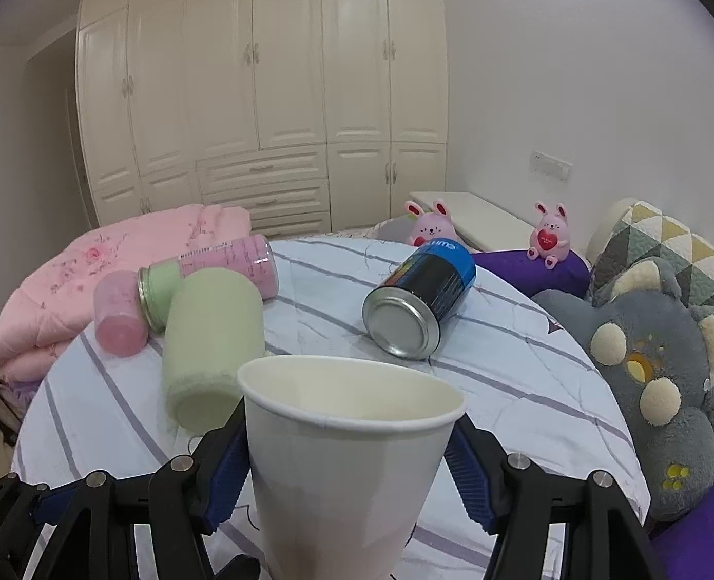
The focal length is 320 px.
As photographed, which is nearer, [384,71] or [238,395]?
[238,395]

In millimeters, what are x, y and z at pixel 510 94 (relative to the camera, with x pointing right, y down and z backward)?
(733, -959, -1181)

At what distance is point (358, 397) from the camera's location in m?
0.119

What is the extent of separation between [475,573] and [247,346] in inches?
7.29

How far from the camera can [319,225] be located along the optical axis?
1.983 meters

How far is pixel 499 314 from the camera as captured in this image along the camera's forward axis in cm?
28.6

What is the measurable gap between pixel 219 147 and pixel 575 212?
1.814 meters

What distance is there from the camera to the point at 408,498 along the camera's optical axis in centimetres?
7.7

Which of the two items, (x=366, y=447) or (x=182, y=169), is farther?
(x=182, y=169)

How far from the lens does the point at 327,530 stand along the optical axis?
72 millimetres

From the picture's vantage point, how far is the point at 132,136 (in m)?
1.385

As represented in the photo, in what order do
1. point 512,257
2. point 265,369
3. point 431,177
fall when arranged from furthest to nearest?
1. point 431,177
2. point 512,257
3. point 265,369

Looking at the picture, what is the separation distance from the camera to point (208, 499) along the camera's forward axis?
0.060 m

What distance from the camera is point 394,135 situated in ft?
5.906

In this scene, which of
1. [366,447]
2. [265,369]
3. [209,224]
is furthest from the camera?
[209,224]

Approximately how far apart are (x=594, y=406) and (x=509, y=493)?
0.191 metres

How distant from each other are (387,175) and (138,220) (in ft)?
4.754

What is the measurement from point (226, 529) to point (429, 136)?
6.969 ft

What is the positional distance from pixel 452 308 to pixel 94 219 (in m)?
3.597

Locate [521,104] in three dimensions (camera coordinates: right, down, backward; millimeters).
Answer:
(754, -875, -1137)

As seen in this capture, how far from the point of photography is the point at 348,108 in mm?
1662

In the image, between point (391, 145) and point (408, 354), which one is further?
point (391, 145)

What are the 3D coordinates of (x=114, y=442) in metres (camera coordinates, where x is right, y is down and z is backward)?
(-0.175, 0.105, -0.159)
